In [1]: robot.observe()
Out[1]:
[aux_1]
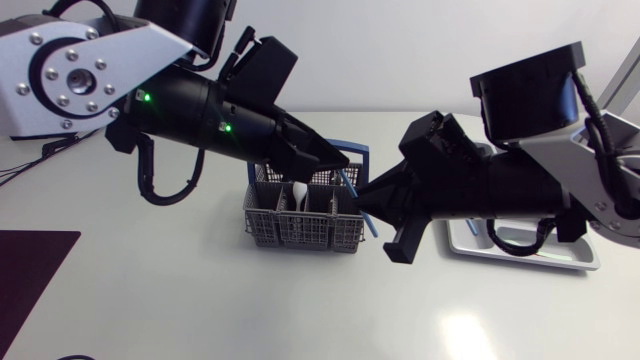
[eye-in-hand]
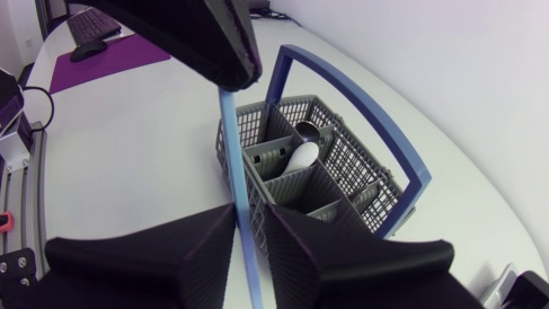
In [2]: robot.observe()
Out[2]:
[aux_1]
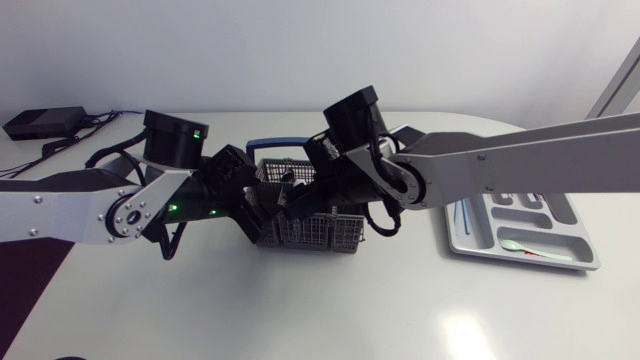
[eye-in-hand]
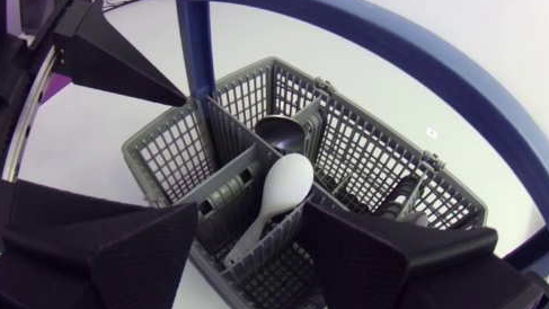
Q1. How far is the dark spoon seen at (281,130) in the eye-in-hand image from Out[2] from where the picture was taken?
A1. 16.2 centimeters

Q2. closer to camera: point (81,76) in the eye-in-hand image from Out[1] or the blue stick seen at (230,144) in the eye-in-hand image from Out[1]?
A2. the blue stick seen at (230,144) in the eye-in-hand image from Out[1]

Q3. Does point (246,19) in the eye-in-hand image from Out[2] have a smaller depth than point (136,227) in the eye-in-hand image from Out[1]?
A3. no

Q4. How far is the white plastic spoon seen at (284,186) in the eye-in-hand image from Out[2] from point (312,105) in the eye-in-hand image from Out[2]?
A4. 8.0 centimeters

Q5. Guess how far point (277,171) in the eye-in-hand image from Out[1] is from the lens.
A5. 33.7 centimeters

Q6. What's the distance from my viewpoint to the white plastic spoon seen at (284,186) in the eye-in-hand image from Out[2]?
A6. 14.4 centimeters

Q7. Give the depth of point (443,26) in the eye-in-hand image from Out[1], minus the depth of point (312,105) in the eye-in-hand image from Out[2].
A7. 30.0 centimeters

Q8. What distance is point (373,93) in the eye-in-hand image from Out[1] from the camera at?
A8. 65.2 centimeters

